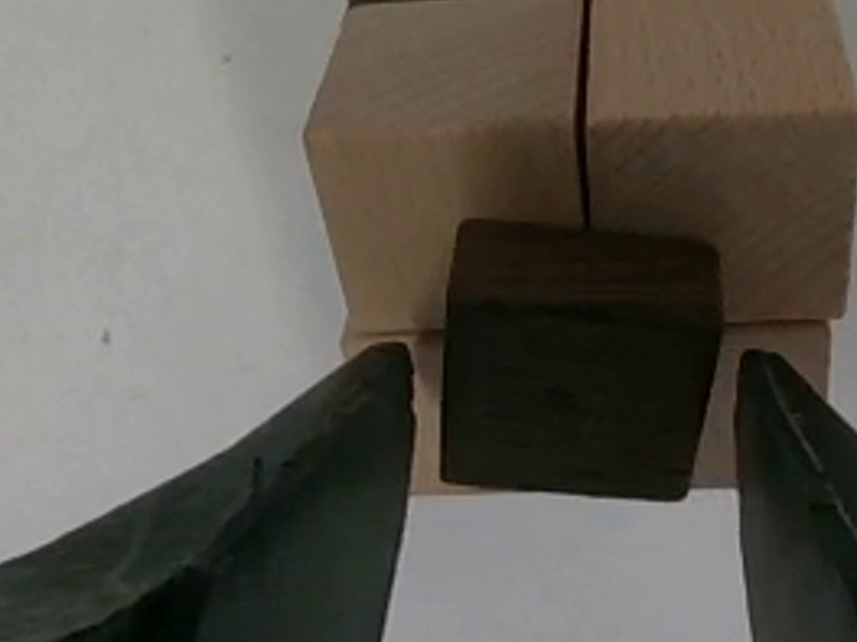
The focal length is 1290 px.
distance camera the single dark brown cube
(Unit: cm)

14.2 centimeters.

Tell me how wide the single dark brown cube is. (Unit: cm)

3.0 centimeters.

